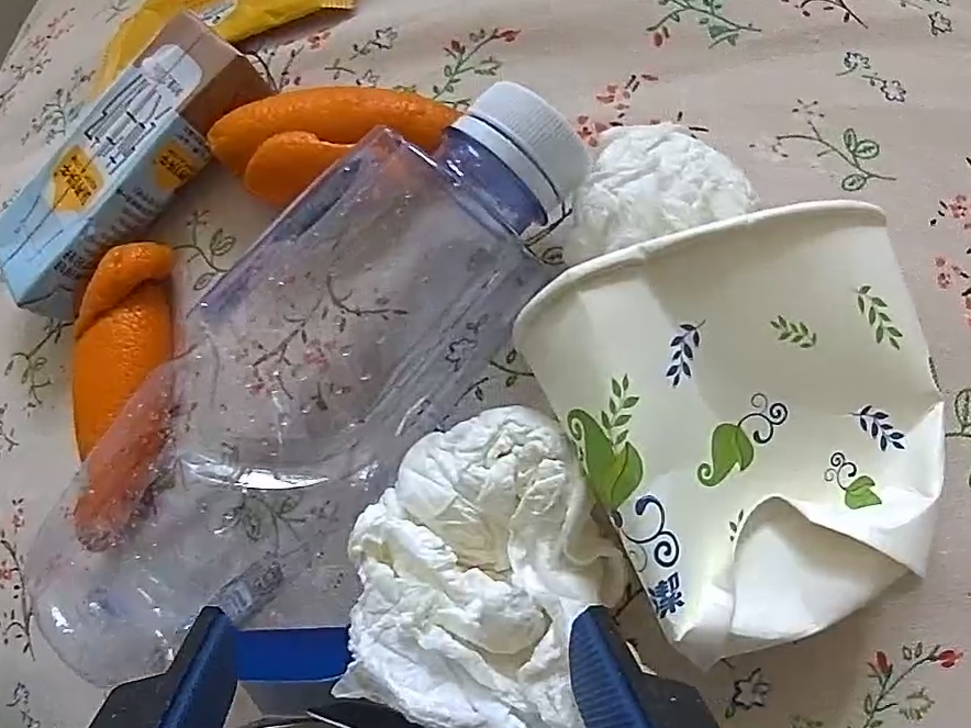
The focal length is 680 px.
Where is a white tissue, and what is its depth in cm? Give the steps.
Position in the image: (481, 552)
Edge pixels: (350, 548), (616, 601)
Apparent span = sqrt((616 - 350)**2 + (601 - 548)**2) = 271 px
True span ~ 5.7 cm
Depth = focal length * true span / apparent span = 680 * 5.7 / 271 = 14.3 cm
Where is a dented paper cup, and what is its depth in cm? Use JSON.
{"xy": [737, 379], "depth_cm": 11.9}
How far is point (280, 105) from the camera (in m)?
0.184
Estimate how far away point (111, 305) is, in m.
0.203
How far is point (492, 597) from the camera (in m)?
0.128
